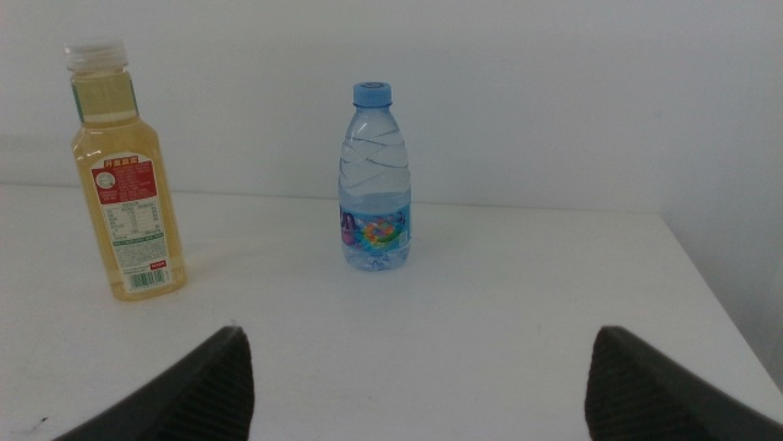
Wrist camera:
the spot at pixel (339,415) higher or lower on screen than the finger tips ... lower
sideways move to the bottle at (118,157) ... 20.9 centimetres to the left
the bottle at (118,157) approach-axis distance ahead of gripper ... 29.8 centimetres
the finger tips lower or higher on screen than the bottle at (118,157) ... lower
